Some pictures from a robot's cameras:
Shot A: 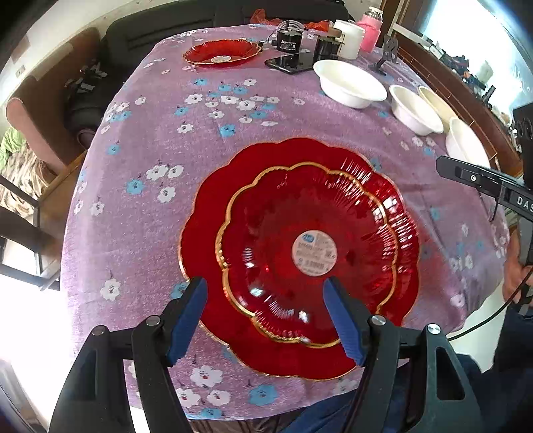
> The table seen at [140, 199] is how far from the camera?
7.6 in
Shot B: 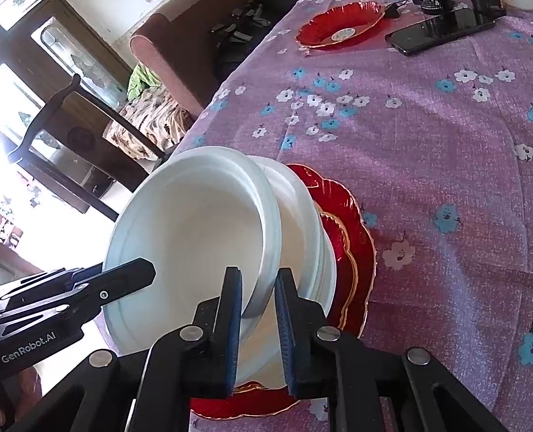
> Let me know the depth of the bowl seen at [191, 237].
7.7 in
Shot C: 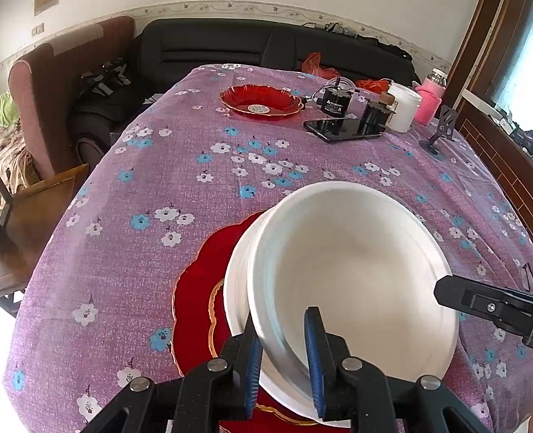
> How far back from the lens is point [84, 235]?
9.1 in
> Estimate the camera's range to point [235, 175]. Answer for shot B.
6.4 in
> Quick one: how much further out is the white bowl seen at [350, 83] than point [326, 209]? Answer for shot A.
3.6 in
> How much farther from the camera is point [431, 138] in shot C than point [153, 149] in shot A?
12.2 in
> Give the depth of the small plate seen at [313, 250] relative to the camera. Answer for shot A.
7.5 in
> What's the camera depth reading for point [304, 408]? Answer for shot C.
3.4 in
